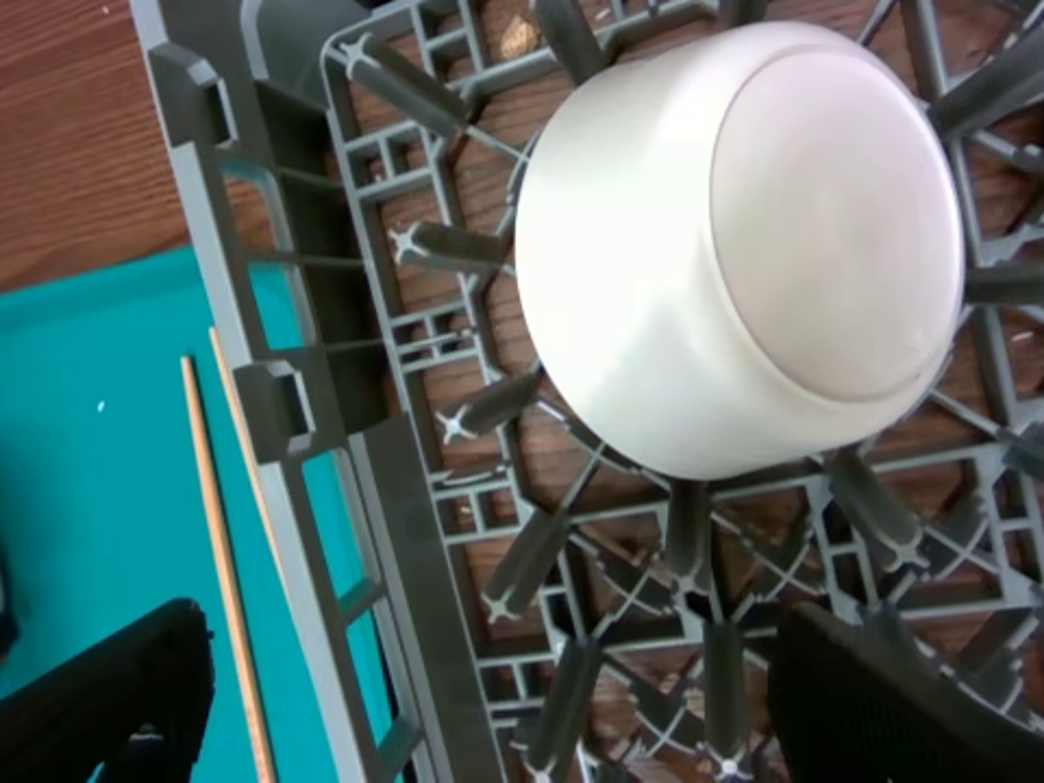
To grasp the white bowl at [736, 242], what opening width is needed?
A) 0.105 metres
B) 0.056 metres
C) 0.030 metres
A) 0.105 metres
